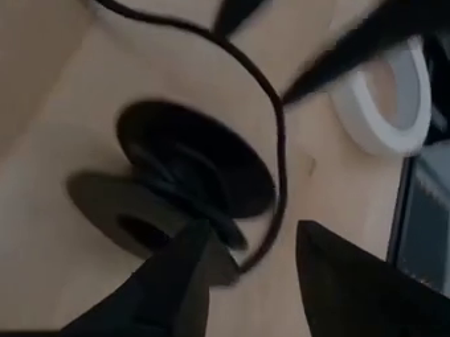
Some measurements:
Prompt: What is the forward (approach-axis) distance from the jaw tips to the dark disc at (201, 153) in inches? Digits only.
Response: 1.8

Prompt: Compared with the jaws, is the dark disc at (201, 153) on the left or the right?
Response: left

